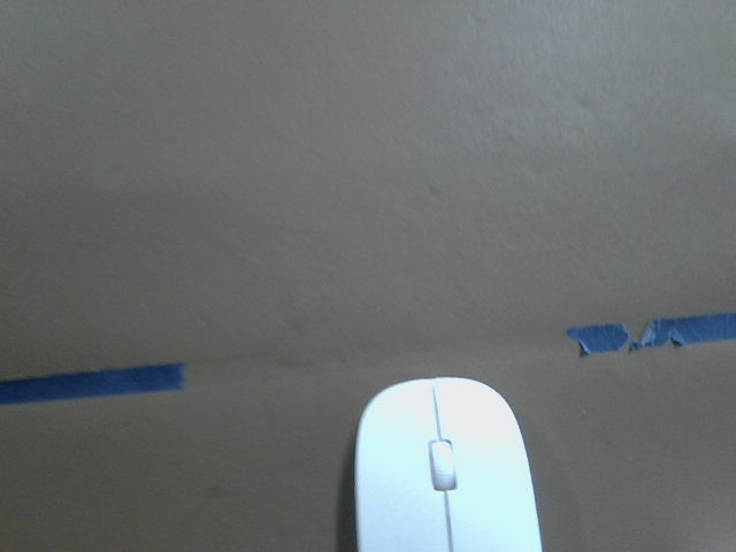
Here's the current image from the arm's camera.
[INFO] the spot at pixel (189, 478) z distance from camera: 19.4 centimetres
[INFO] pixel of the mouse: (446, 465)
[INFO] the spot at pixel (391, 358) camera distance: 19.7 centimetres
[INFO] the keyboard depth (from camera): not in this picture
